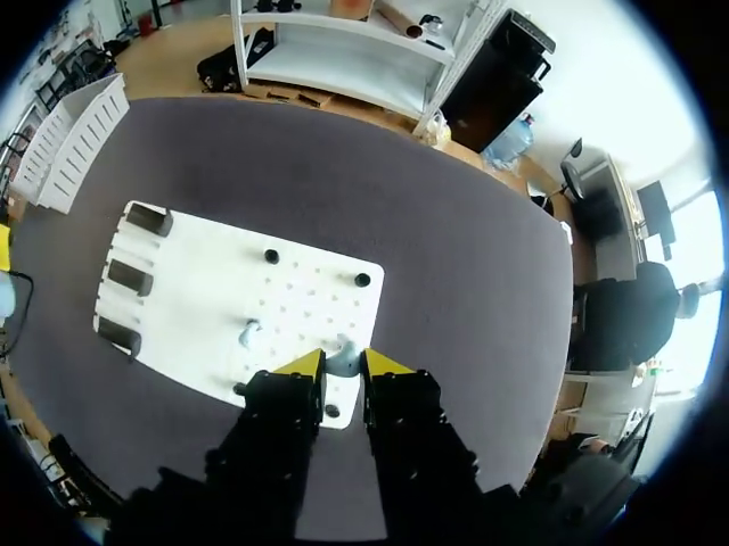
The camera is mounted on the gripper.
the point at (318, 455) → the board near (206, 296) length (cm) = 18.4
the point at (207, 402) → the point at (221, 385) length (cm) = 3.0
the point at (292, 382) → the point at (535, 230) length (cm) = 39.1
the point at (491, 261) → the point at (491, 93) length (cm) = 126.7
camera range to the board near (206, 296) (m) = 0.186
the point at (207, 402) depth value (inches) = 6.7
